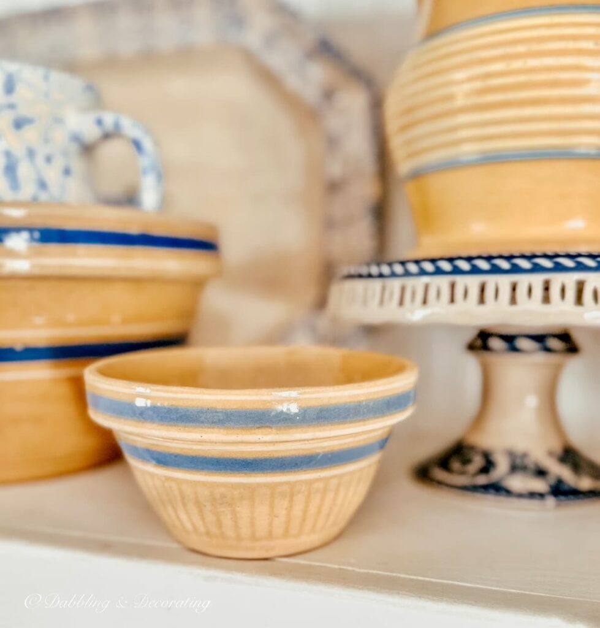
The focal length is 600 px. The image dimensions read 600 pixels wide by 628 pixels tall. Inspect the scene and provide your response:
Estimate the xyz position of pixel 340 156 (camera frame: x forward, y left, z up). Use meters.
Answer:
(0.51, -0.03, 0.13)

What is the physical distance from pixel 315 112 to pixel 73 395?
0.31 m

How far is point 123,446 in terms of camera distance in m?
0.28

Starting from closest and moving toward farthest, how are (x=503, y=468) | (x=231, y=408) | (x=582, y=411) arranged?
1. (x=231, y=408)
2. (x=503, y=468)
3. (x=582, y=411)

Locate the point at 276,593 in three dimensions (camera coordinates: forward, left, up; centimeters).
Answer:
(24, 1, -11)

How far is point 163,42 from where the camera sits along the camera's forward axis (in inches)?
21.7

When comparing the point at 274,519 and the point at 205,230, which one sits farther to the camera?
the point at 205,230

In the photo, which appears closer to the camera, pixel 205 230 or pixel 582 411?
pixel 205 230

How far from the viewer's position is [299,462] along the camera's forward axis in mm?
245

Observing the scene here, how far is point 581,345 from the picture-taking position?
47 cm

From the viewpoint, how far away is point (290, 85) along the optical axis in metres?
0.52

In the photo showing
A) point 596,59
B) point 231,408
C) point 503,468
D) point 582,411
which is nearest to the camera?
point 231,408

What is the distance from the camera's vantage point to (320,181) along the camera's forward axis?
1.72 ft

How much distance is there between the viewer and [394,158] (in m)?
0.40

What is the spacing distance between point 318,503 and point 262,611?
0.16 ft

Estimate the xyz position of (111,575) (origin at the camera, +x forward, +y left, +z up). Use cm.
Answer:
(26, 8, -11)

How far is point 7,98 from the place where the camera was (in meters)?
0.36

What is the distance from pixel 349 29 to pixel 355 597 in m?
0.48

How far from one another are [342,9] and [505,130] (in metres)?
0.30

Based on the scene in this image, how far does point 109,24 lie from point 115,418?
17.8 inches

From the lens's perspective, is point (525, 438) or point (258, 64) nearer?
point (525, 438)

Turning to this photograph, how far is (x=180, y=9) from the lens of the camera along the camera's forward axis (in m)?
0.54

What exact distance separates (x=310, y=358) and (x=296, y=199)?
0.20 metres
